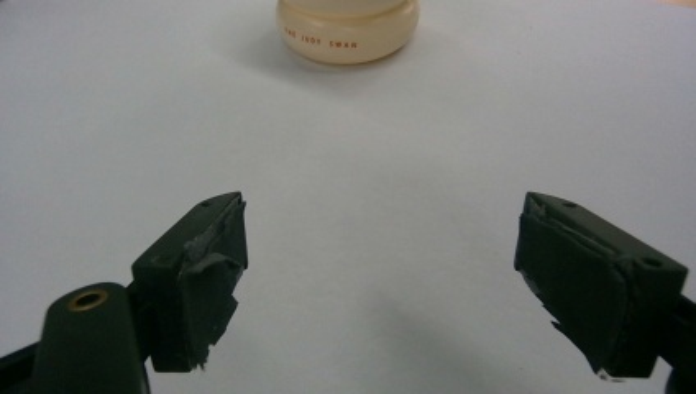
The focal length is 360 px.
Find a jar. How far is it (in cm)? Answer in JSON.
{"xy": [348, 28], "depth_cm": 22.0}
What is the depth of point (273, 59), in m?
0.260
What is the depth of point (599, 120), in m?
0.209
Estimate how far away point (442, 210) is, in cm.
17.7
